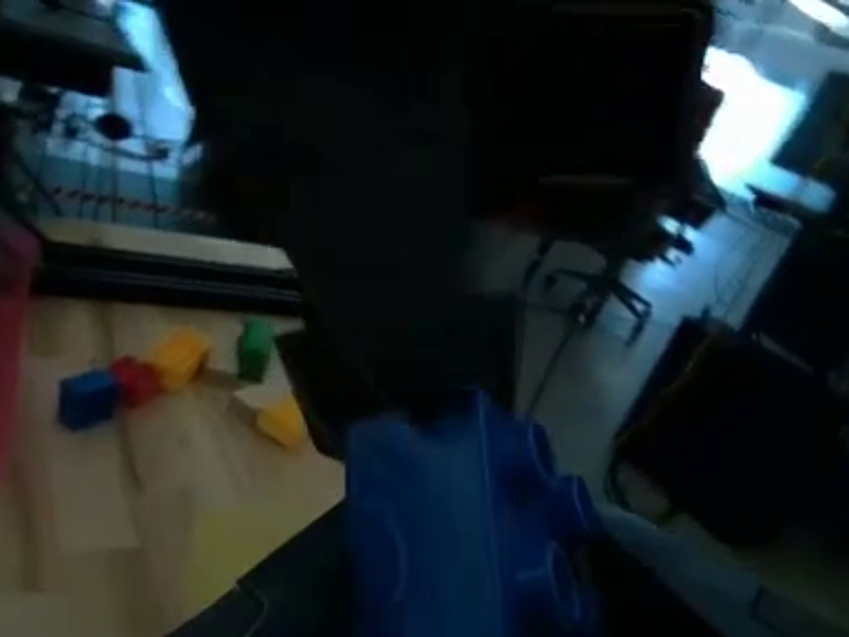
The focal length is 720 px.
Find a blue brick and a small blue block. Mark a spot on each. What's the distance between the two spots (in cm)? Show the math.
Blue brick: pixel (469, 520), depth: about 8.2 cm
Small blue block: pixel (91, 388), depth: about 47.6 cm
Gap across the image: about 22.3 cm
Depth gap = 47.6 - 8.2 = 39.4 cm
Distance = sqrt(gap across the image^2 + depth gap^2) = sqrt(22.3^2 + 39.4^2) = 45.3 cm
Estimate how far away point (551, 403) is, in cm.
288.0
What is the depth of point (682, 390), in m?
2.429
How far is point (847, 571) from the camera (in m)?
2.523
